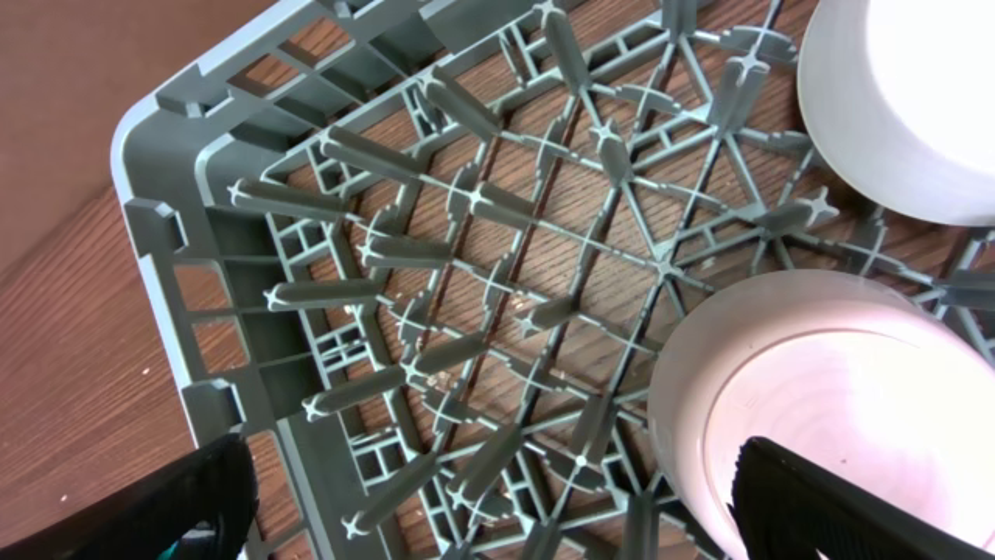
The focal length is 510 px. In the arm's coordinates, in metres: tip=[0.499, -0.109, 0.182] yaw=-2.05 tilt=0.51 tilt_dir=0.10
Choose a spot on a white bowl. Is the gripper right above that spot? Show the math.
White bowl: at (896, 77)
Going straight down, the gripper lands at: (594, 341)
Gap right in the image ≈ 0.103 m
Gap up in the image ≈ 0.099 m
Image right, in the arm's axes = (cos(yaw), sin(yaw)) = (cos(-2.05), sin(-2.05)) = (-0.461, -0.887)
Image up, in the arm's axes = (-sin(yaw), cos(yaw)) = (0.887, -0.461)
Move = gap right · image right + gap up · image up = 0.103 · (-0.461, -0.887) + 0.099 · (0.887, -0.461) = (0.040, -0.137) m
New position = tip + move = (0.499, -0.109) + (0.040, -0.137) = (0.539, -0.246) m
Length of the move = √(0.040² + (-0.137)²) = 0.143 m
Lined up (within 0.02 m)? 0.143 ≥ 0.02, so no
